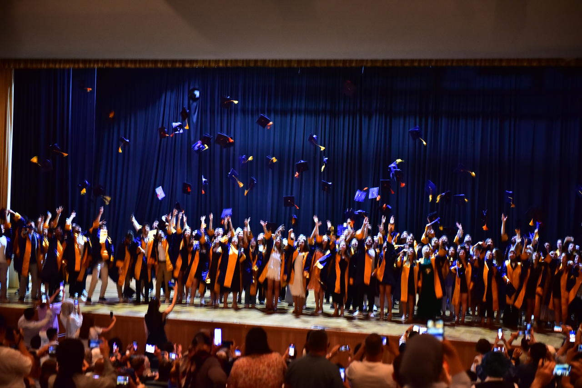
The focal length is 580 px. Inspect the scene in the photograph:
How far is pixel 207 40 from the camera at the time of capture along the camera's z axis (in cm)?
1020

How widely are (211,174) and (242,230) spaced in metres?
3.55

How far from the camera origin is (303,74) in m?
13.5

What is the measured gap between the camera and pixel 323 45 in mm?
10289

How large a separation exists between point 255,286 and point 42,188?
264 inches

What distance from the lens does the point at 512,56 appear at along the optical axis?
1042 cm

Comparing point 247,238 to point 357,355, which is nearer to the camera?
point 357,355

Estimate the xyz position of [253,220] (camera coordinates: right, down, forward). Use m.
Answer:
(-0.86, 0.62, 13.51)

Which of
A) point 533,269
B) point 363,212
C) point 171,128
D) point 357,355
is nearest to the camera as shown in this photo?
point 357,355

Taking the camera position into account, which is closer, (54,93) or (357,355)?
(357,355)

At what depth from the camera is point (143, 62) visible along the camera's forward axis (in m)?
11.6

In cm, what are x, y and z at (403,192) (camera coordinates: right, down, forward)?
(247, -2, 1272)

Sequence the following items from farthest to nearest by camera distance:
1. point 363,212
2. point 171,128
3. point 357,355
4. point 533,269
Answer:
1. point 171,128
2. point 363,212
3. point 533,269
4. point 357,355

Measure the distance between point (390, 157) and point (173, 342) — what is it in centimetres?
682

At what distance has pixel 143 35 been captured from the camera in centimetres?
1009

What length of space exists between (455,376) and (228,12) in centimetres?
735

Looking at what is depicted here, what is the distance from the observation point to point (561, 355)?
15.1ft

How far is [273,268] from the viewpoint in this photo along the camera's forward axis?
364 inches

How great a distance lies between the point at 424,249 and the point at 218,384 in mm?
5976

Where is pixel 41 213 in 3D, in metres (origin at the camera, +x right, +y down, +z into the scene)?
(-5.77, 0.45, 13.41)

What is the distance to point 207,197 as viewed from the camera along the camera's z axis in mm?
13727

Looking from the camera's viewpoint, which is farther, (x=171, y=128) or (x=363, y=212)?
(x=171, y=128)

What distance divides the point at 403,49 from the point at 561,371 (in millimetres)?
7693
